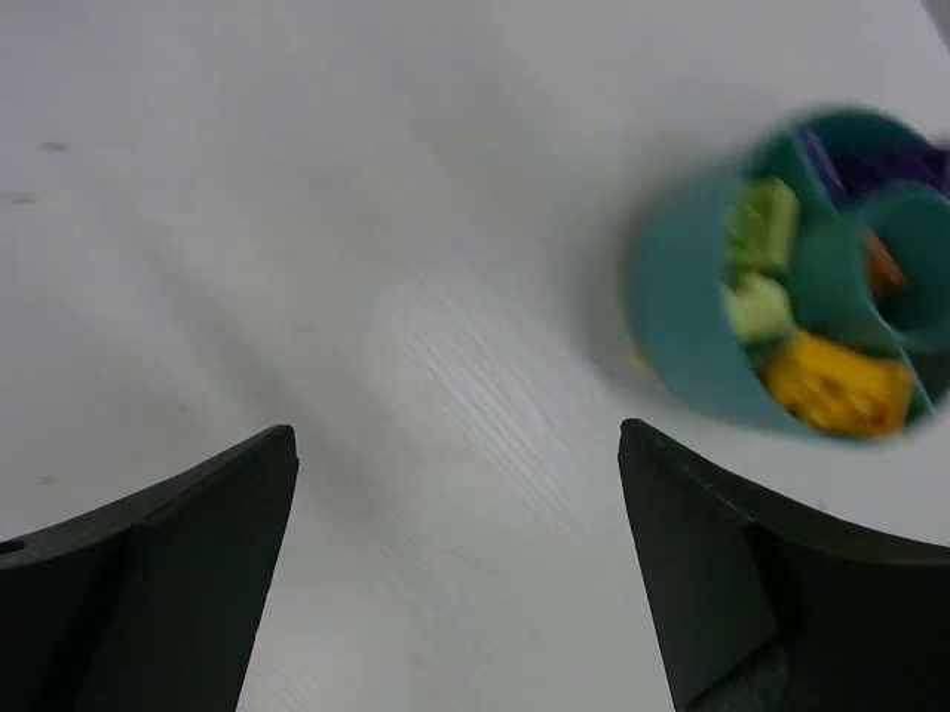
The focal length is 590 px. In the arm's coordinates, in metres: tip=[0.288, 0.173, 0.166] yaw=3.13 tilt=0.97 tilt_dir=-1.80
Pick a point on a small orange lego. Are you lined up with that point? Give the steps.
Small orange lego: pixel (842, 392)
Where the gripper would land if lowered vertically: (381, 418)
Error right in the image ≈ 0.159 m
Error up in the image ≈ 0.010 m
Image right, in the arm's axes = (cos(yaw), sin(yaw)) = (cos(3.13), sin(3.13)) = (-1.000, 0.012)
Image up, in the arm's axes = (-sin(yaw), cos(yaw)) = (-0.012, -1.000)
Move = error right * image right + error up * image up = 0.159 * (-1.000, 0.012) + 0.010 * (-0.012, -1.000) = (-0.159, -0.008) m
New position = tip + move = (0.288, 0.173) + (-0.159, -0.008) = (0.129, 0.165) m
Distance to move = sqrt((-0.159)^2 + (-0.008)^2) = 0.159 m
Lined up (within 0.02 m)? 0.159 >= 0.02, so no
